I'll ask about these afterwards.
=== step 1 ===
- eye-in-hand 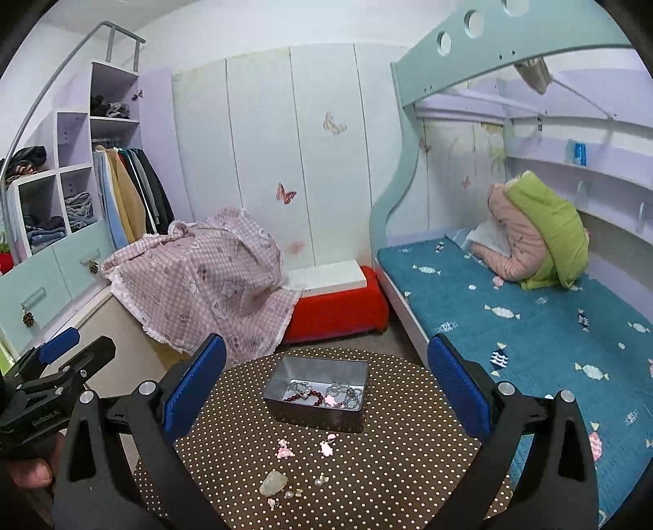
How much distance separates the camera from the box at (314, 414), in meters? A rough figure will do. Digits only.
0.3
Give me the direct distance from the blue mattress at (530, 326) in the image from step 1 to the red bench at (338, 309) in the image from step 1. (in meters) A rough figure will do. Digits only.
1.0
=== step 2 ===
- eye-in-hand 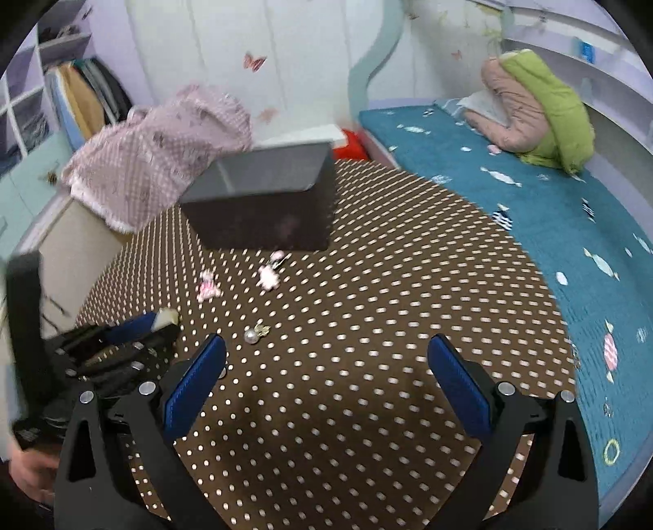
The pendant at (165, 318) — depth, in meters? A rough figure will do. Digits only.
0.2
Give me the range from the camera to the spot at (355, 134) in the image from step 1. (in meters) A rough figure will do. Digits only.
1.4
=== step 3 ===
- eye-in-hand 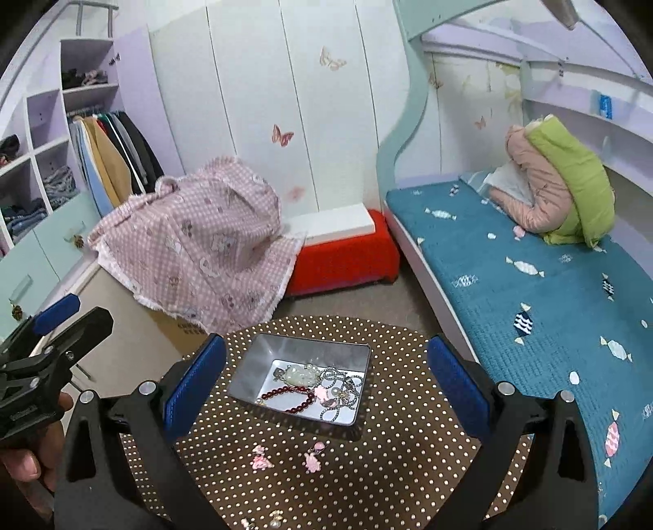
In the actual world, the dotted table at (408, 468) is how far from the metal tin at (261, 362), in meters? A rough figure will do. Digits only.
0.2
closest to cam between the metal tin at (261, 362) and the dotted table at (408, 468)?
dotted table
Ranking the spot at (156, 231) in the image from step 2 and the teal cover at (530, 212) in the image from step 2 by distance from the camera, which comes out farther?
teal cover at (530, 212) in the image from step 2
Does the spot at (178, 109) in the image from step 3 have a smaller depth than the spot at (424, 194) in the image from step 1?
Yes.
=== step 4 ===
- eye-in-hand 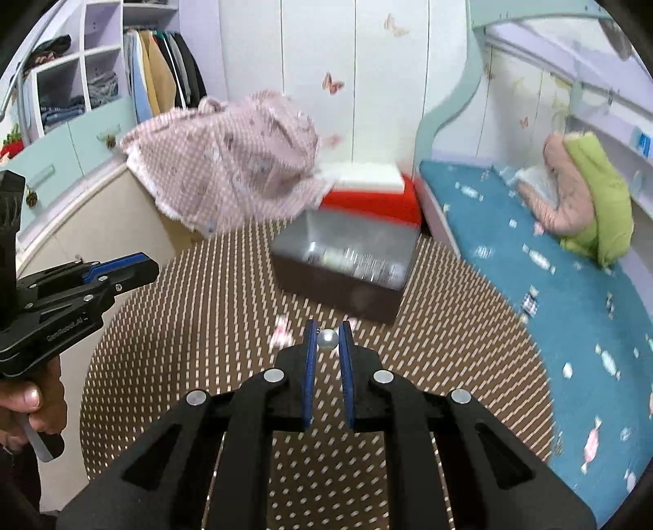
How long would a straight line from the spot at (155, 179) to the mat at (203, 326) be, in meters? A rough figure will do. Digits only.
0.9
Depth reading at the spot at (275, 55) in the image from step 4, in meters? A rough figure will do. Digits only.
1.0
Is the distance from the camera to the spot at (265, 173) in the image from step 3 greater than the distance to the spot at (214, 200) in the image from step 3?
Yes.
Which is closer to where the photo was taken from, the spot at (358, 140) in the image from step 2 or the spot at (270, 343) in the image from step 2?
spot at (270, 343) in the image from step 2
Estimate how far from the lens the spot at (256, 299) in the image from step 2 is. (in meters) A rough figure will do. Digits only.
0.2
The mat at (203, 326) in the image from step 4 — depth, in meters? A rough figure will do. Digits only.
0.3
